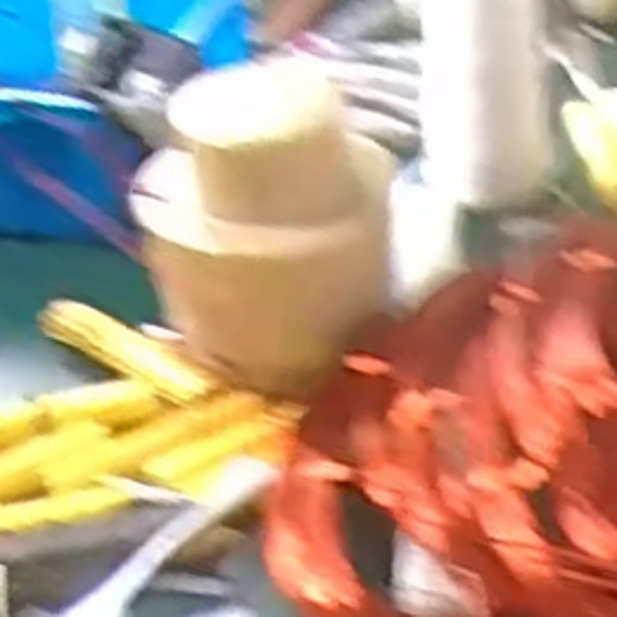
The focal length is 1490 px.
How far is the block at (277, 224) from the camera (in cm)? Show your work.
Edges: (277, 53), (279, 398)
Physical span ≈ 15.2 cm
Apparent span = √((279 - 277)² + (398 - 53)²) = 345 px
Distance = focal length · physical span / apparent span = 1490 · 15.2 / 345 = 65.6 cm
